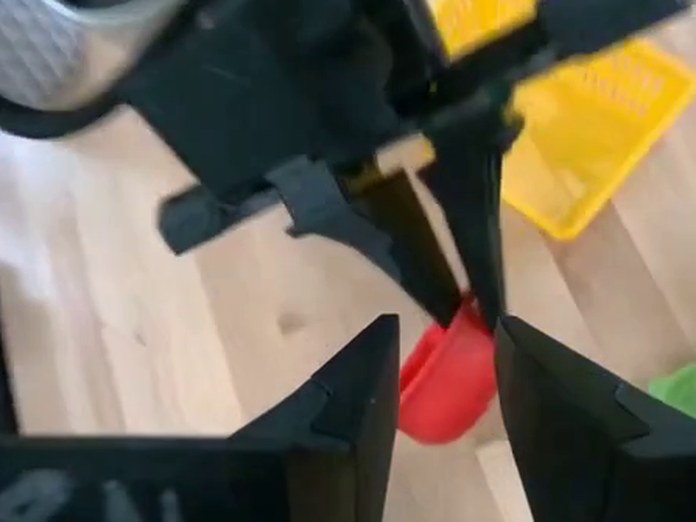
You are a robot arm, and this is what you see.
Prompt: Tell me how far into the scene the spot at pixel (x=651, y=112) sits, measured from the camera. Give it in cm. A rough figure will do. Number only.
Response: 28

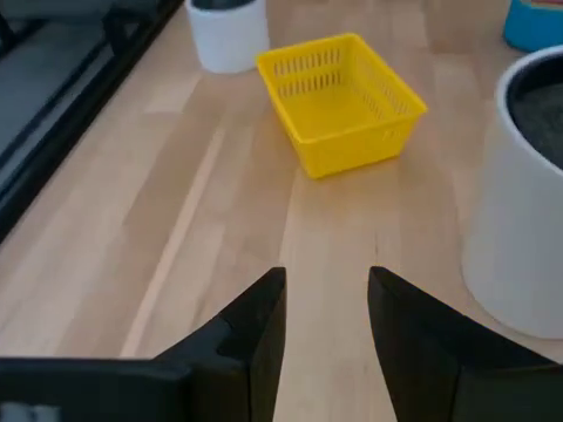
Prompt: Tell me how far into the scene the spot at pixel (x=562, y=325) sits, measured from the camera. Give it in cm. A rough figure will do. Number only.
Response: 21

